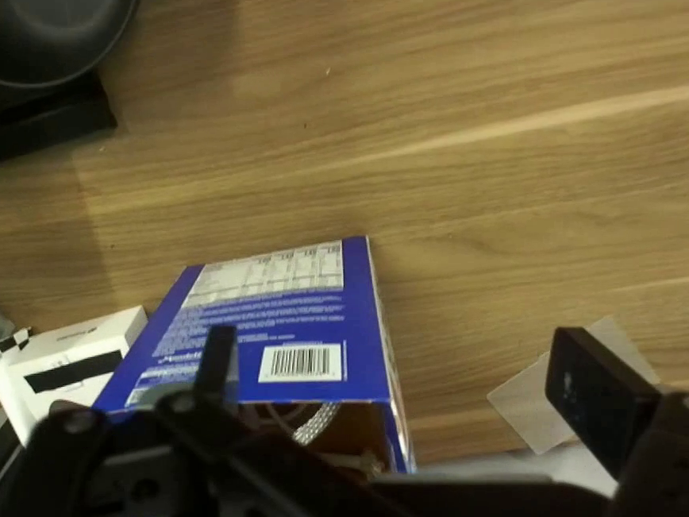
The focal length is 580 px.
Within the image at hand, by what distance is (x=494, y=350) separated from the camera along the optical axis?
0.555 m

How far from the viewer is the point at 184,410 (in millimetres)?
110

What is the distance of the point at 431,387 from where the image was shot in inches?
22.26

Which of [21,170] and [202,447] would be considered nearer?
[202,447]

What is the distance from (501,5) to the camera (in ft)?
1.470

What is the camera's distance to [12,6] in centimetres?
41.8

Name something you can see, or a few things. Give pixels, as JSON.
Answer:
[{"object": "white ropes", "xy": [317, 424]}]

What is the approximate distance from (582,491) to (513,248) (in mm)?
438

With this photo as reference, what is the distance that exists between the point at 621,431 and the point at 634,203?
0.426m

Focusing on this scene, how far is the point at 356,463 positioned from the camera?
56.3 centimetres

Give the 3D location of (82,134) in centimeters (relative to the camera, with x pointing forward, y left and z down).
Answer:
(45.2, 21.1, -10.0)

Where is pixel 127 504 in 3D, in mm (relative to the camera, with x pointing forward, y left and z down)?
(108, 42, 47)

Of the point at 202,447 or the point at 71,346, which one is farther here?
the point at 71,346

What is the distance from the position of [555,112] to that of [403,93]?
12.1 cm

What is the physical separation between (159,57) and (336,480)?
43.1 cm

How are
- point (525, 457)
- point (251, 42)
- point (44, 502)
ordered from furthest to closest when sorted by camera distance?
point (525, 457) → point (251, 42) → point (44, 502)

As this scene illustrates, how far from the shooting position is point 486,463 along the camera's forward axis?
608mm

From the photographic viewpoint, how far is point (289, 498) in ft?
0.268
